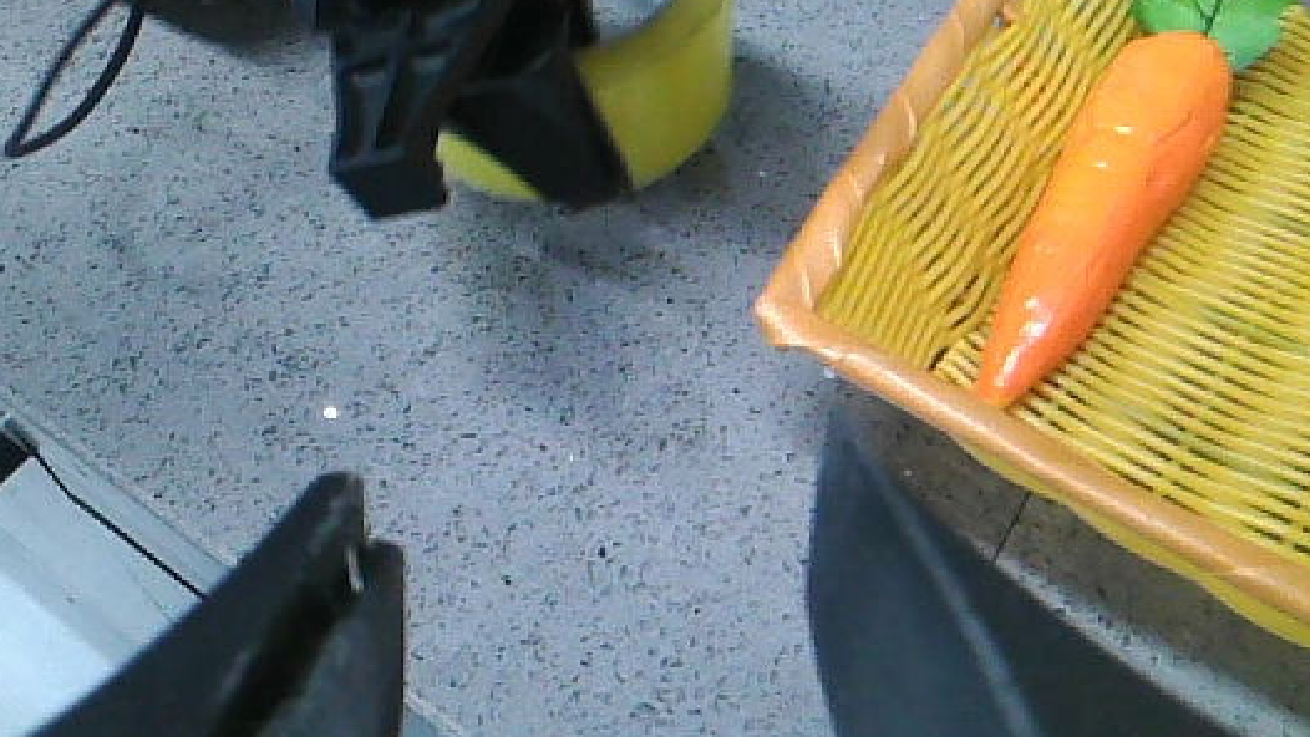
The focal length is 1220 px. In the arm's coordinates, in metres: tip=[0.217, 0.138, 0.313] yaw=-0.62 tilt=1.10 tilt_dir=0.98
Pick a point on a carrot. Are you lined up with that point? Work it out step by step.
Carrot: at (1104, 212)
Spot straight below the gripper: below the picture
Offset right in the picture ≈ 0.134 m
Offset up in the picture ≈ 0.177 m
Picture right, in the arm's axes = (cos(yaw), sin(yaw)) = (cos(-0.62), sin(-0.62)) = (0.814, -0.581)
Picture up, in the arm's axes = (-sin(yaw), cos(yaw)) = (0.581, 0.814)
Move = offset right * picture right + offset up * picture up = 0.134 * (0.814, -0.581) + 0.177 * (0.581, 0.814) = (0.212, 0.066) m
Target = tip + move = (0.217, 0.138) + (0.212, 0.066) = (0.429, 0.204) m
Length of the move = sqrt(0.212^2 + 0.066^2) = 0.222 m
Lined up (within 0.02 m)? 0.222 >= 0.02, so no
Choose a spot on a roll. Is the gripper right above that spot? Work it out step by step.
Roll: at (671, 21)
Spot straight below the gripper: below the picture
Offset right in the picture ≈ 0.018 m
Offset up in the picture ≈ 0.222 m
Picture right, in the arm's axes = (cos(yaw), sin(yaw)) = (cos(-0.62), sin(-0.62)) = (0.814, -0.581)
Picture up, in the arm's axes = (-sin(yaw), cos(yaw)) = (0.581, 0.814)
Move = offset right * picture right + offset up * picture up = 0.018 * (0.814, -0.581) + 0.222 * (0.581, 0.814) = (0.144, 0.170) m
Target = tip + move = (0.217, 0.138) + (0.144, 0.170) = (0.361, 0.308) m
Length of the move = sqrt(0.144^2 + 0.170^2) = 0.223 m
Lined up (within 0.02 m)? 0.223 >= 0.02, so no
